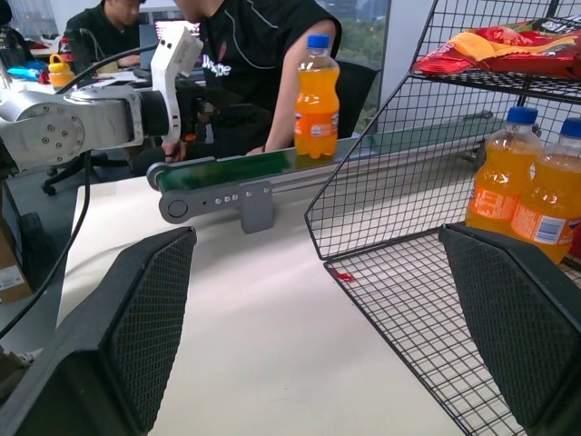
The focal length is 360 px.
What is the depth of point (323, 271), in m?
0.410
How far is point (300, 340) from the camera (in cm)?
32.1
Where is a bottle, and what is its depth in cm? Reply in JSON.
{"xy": [318, 104], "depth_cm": 49.3}
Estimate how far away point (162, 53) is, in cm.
35.7
